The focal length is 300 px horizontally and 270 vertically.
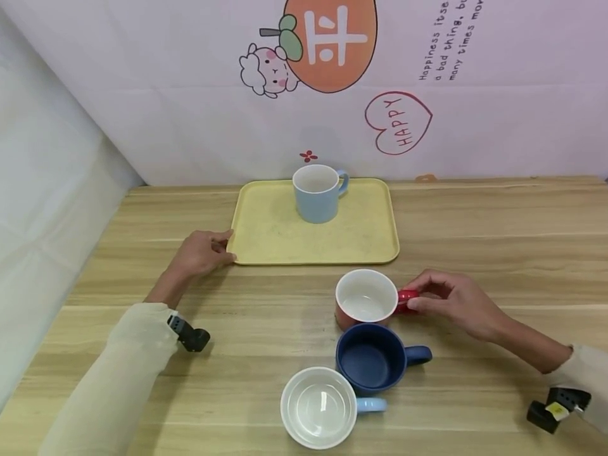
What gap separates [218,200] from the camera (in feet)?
2.085

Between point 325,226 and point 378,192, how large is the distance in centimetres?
13.8

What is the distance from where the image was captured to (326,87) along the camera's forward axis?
459mm

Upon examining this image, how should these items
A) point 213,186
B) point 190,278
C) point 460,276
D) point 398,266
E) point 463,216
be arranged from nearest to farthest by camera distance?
point 460,276
point 190,278
point 398,266
point 463,216
point 213,186

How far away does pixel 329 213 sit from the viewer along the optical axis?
22.57 inches

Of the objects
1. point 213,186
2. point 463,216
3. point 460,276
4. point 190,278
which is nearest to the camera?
point 460,276

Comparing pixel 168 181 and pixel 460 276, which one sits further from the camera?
pixel 168 181

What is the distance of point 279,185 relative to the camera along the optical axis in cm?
64.5

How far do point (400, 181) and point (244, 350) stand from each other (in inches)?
18.30

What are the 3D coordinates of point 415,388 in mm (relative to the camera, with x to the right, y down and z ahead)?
(148, 236, 395)

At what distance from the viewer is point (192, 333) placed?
15.86 inches

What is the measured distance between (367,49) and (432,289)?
38.7 cm

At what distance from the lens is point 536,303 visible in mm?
453

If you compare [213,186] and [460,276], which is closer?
[460,276]

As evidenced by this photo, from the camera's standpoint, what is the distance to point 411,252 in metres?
0.522

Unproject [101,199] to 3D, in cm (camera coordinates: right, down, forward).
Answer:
(-38.6, -6.1, 58.7)

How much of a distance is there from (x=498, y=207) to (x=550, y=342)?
0.326m

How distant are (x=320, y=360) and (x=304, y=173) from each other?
1.072 ft

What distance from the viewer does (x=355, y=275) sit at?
0.397 metres

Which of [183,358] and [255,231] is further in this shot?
[255,231]

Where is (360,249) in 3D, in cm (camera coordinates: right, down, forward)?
(10.0, 4.2, 52.5)

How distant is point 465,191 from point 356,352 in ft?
1.367

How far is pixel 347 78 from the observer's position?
44.6 cm
